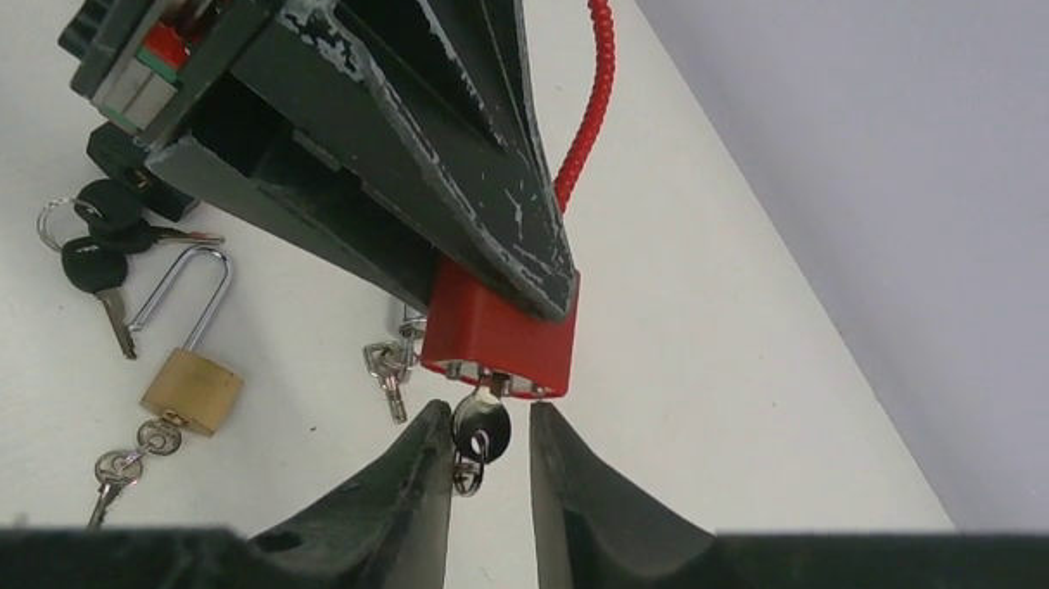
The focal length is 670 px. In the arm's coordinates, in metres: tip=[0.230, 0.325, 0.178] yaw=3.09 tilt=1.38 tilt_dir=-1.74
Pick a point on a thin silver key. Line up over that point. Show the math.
Thin silver key: at (386, 365)
Where the gripper would land: (492, 415)
Offset right in the picture ≈ 0.038 m (measured in the arm's xy plane; from this camera angle, the point appears left of the landing spot)
Offset up in the picture ≈ 0.082 m
Picture right, in the arm's axes = (cos(yaw), sin(yaw)) = (cos(3.09), sin(3.09)) = (-0.999, 0.052)
Picture up, in the arm's axes = (-sin(yaw), cos(yaw)) = (-0.052, -0.999)
Move = offset right × picture right + offset up × picture up = 0.038 × (-0.999, 0.052) + 0.082 × (-0.052, -0.999) = (-0.042, -0.080) m
Goal = tip + move = (0.230, 0.325) + (-0.042, -0.080) = (0.188, 0.245) m
Length of the move = √((-0.042)² + (-0.080)²) = 0.090 m
Lined up to begin with (within 0.02 m)? 0.090 ≥ 0.02, so no
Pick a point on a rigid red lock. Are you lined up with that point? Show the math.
Rigid red lock: at (479, 335)
Where the gripper would land: (492, 415)
Offset right in the picture ≈ -0.013 m
Offset up in the picture ≈ 0.009 m
Picture right, in the arm's axes = (cos(yaw), sin(yaw)) = (cos(3.09), sin(3.09)) = (-0.999, 0.052)
Picture up, in the arm's axes = (-sin(yaw), cos(yaw)) = (-0.052, -0.999)
Move = offset right × picture right + offset up × picture up = -0.013 × (-0.999, 0.052) + 0.009 × (-0.052, -0.999) = (0.013, -0.010) m
Goal = tip + move = (0.230, 0.325) + (0.013, -0.010) = (0.243, 0.315) m
Length of the move = √(0.013² + (-0.010)²) = 0.016 m
Lined up (within 0.02 m)? 0.016 < 0.02, so yes
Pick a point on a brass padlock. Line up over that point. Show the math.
Brass padlock: at (194, 392)
Where the gripper would land: (492, 415)
Offset right in the picture ≈ -0.044 m
Offset up in the picture ≈ 0.047 m
Picture right, in the arm's axes = (cos(yaw), sin(yaw)) = (cos(3.09), sin(3.09)) = (-0.999, 0.052)
Picture up, in the arm's axes = (-sin(yaw), cos(yaw)) = (-0.052, -0.999)
Move = offset right × picture right + offset up × picture up = -0.044 × (-0.999, 0.052) + 0.047 × (-0.052, -0.999) = (0.042, -0.049) m
Goal = tip + move = (0.230, 0.325) + (0.042, -0.049) = (0.272, 0.276) m
Length of the move = √(0.042² + (-0.049)²) = 0.065 m
Lined up to begin with (within 0.02 m)? 0.065 ≥ 0.02, so no
